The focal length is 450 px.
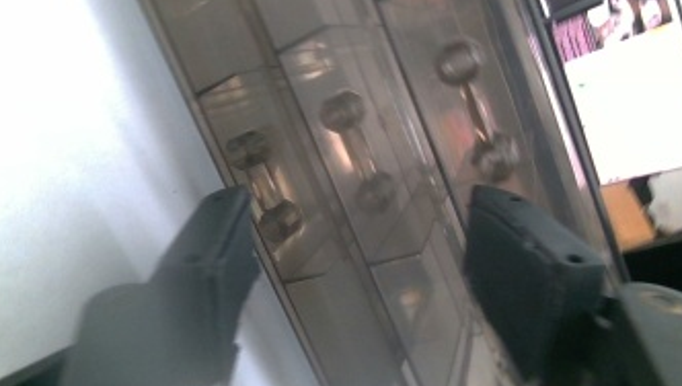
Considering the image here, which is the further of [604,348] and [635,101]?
[635,101]

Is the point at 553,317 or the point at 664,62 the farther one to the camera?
the point at 664,62

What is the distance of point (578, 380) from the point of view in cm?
7.3

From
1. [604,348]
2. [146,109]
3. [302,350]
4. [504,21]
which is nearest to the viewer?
[604,348]

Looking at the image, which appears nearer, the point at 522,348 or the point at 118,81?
the point at 522,348

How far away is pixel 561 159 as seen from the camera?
0.110 m

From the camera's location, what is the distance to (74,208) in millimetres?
104

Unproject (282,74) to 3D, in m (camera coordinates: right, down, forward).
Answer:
(-0.017, -0.035, 0.131)

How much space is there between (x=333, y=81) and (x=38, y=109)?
75 millimetres

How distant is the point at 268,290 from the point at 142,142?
0.065 m

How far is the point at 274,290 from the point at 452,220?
0.071 metres

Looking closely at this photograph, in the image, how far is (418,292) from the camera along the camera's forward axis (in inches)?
5.22

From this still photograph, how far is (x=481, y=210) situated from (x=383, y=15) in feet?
0.191

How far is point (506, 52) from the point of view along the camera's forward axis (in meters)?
0.107

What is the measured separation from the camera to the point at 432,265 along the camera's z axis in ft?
0.410

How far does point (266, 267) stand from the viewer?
15.7cm

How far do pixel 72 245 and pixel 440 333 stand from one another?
0.102 metres

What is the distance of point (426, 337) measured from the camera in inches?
5.38

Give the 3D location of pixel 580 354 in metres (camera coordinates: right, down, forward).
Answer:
(0.037, 0.025, 0.071)

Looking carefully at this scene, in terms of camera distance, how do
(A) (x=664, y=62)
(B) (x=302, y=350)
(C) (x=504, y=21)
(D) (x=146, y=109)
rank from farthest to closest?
(A) (x=664, y=62) > (B) (x=302, y=350) > (D) (x=146, y=109) > (C) (x=504, y=21)

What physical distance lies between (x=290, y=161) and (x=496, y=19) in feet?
0.225

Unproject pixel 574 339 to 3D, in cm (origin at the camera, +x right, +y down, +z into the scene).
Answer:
(3.6, 2.3, 7.0)

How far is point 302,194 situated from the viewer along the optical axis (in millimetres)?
141
